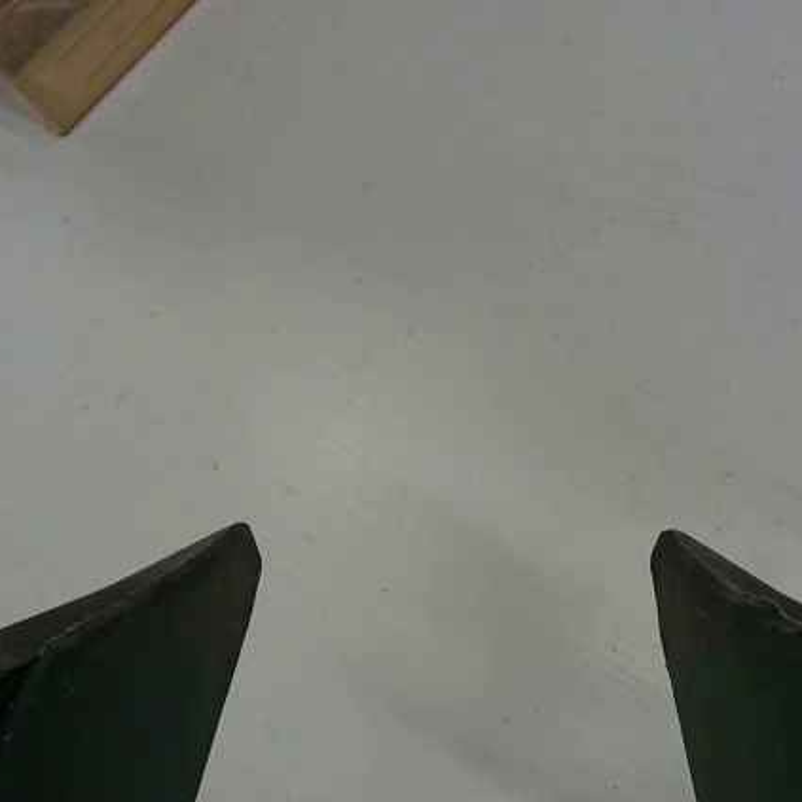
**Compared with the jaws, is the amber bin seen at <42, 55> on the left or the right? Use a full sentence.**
With the gripper as reference, the amber bin seen at <42, 55> sits to the left.

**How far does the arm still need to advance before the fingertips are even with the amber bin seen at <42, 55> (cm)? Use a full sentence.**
The gripper's remaining advance to be level with the amber bin seen at <42, 55> is 33.5 cm.

